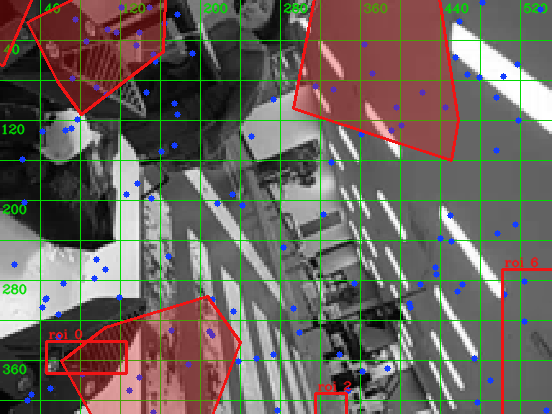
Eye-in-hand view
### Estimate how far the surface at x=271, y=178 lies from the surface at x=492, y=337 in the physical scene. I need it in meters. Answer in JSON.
{"value_m": 5.13}

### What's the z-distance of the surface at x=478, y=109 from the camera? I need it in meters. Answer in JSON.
{"value_m": 3.21}

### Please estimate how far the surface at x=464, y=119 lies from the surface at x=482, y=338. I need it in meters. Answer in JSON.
{"value_m": 3.45}

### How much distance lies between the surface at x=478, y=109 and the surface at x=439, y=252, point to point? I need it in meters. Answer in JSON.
{"value_m": 2.98}

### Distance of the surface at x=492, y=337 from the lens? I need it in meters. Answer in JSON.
{"value_m": 4.88}

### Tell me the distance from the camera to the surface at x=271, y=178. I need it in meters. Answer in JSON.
{"value_m": 8.37}

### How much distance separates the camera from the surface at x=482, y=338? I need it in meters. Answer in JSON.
{"value_m": 5.30}

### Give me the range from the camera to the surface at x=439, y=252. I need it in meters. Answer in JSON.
{"value_m": 5.67}

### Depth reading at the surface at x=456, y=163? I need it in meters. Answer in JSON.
{"value_m": 3.99}

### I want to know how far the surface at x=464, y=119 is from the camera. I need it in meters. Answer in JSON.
{"value_m": 3.48}

